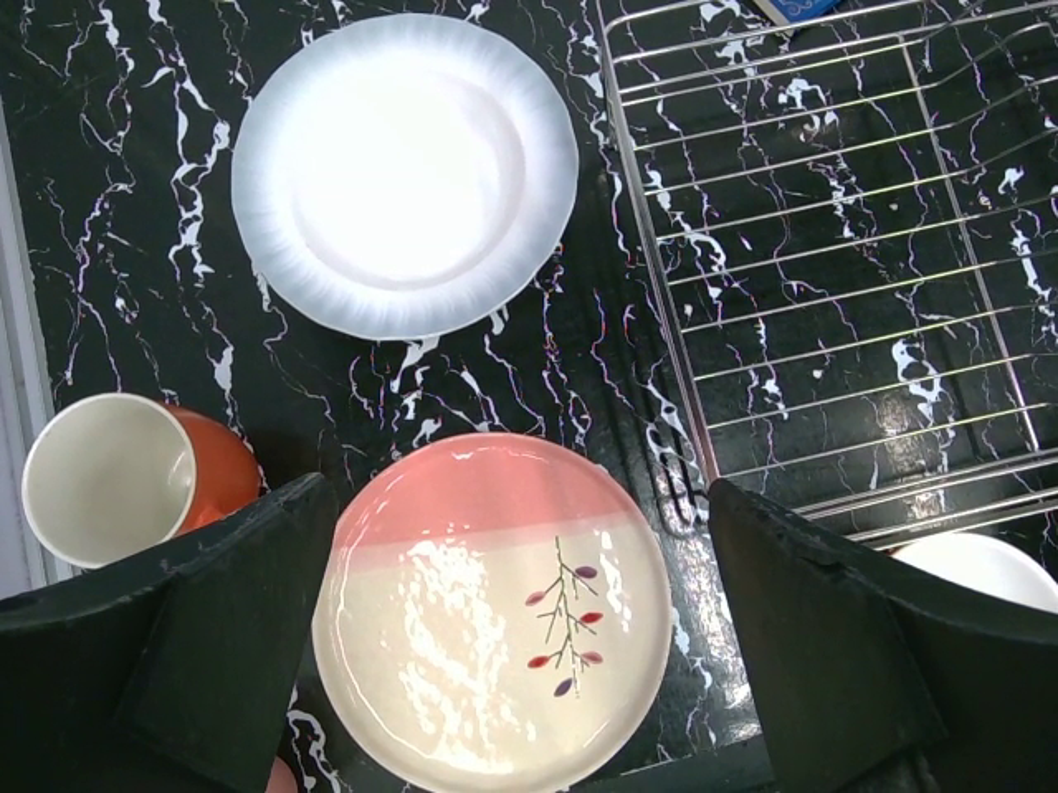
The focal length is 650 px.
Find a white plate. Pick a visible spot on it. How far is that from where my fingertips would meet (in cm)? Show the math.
Where the fingertips would meet: pixel (523, 486), depth: about 14.9 cm
White plate: pixel (405, 161), depth: about 41.3 cm
Ahead = object depth - fingertip depth = 41.3 - 14.9 = 26.4 cm
Right of the fingertips: about -7.9 cm
Down from the fingertips: about -17.4 cm
Distance = sqrt(ahead^2 + right^2 + down^2) = sqrt(26.4^2 + (-7.9)^2 + (-17.4)^2) = 32.6 cm
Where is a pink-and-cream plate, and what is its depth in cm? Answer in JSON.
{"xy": [493, 620], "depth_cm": 38.0}
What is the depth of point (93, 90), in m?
0.437
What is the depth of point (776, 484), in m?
0.397
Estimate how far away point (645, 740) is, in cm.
37.7
